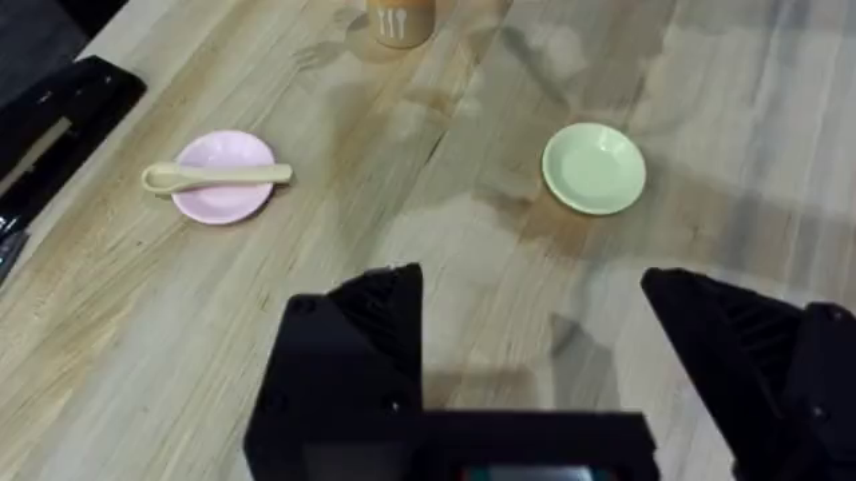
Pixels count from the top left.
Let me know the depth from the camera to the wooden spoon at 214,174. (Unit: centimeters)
~36.6 centimeters.
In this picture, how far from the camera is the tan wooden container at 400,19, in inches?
~15.6 inches.
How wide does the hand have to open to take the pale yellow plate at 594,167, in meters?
~0.081 meters.
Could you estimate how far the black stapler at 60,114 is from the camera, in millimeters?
~359 millimeters.
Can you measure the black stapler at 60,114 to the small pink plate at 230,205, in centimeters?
~14.0 centimeters.
